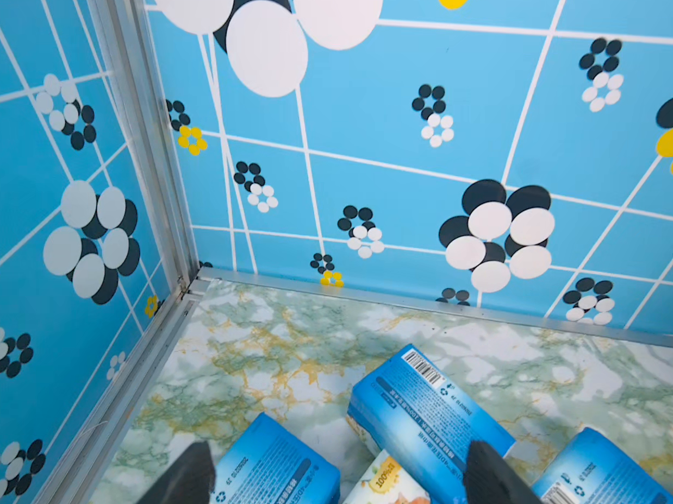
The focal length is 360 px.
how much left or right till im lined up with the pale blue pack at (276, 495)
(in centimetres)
Left by 4.3 centimeters.
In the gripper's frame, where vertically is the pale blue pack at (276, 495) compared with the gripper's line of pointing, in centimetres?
Down by 19.7 centimeters.
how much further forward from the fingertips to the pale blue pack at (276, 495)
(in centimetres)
About 11.2 centimeters.
